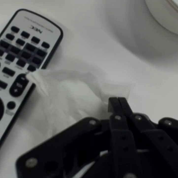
For point (156, 136) and point (112, 36), which is farther from the camera? Answer in JSON.

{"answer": "point (112, 36)"}

Please determine how far apart point (66, 125) and point (95, 98) are. I need it in meters. Answer in JSON.

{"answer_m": 0.038}

For the log: distance between point (31, 100) and point (15, 90), in meters? Answer in JSON.

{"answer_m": 0.024}

How far does the camera sit from point (31, 100), in meters? Answer in JSON.

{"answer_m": 0.175}

I need to know which of point (95, 98) and point (15, 90) is farther from the camera. Answer in JSON.

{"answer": "point (95, 98)"}

point (166, 37) vs point (66, 125), which is further away
Answer in JSON.

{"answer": "point (166, 37)"}

Measure the straight-line distance from point (156, 136) to point (112, 36). I need it in meters. Answer in JSON.

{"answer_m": 0.143}

